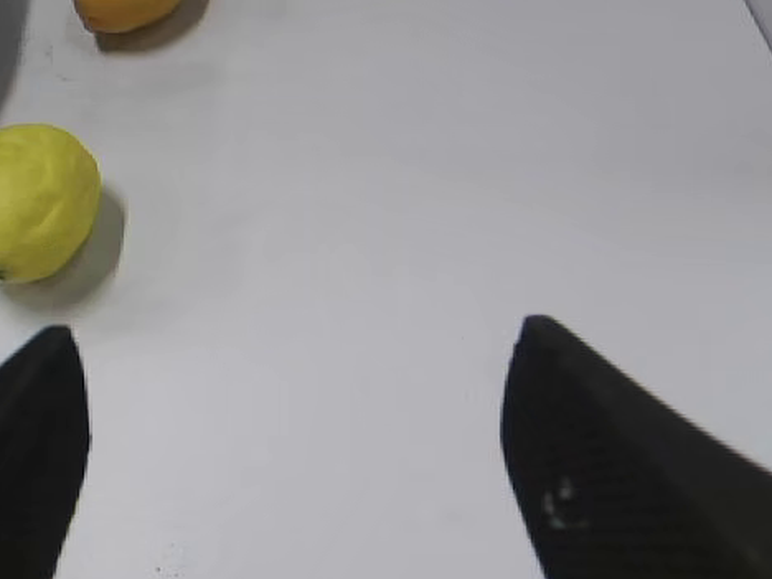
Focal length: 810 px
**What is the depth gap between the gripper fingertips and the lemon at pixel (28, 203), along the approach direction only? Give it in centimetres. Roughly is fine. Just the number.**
25

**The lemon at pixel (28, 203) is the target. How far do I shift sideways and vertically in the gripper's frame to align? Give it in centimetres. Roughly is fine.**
left: 12; down: 7

